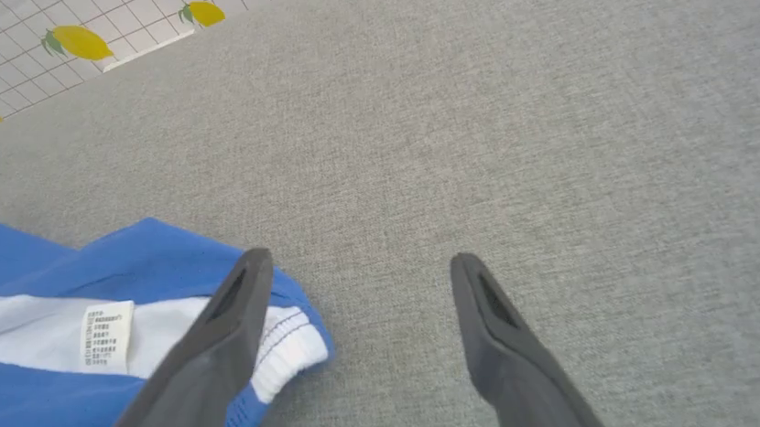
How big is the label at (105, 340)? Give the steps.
True span ≈ 2.5 cm
Edges: (104, 371), (108, 304)
Span in the image = √((108 − 104)² + (371 − 304)²) = 67 px
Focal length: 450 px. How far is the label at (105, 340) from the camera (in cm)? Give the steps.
Distance = focal length × true span ÷ span in the image = 450 × 2.5 ÷ 67 = 16.8 cm
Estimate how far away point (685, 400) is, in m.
0.119
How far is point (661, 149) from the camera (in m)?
0.156
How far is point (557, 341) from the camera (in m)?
0.137
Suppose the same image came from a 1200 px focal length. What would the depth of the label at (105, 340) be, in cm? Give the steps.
Distance = focal length × true span ÷ span in the image = 1200 × 2.5 ÷ 67 = 44.8 cm
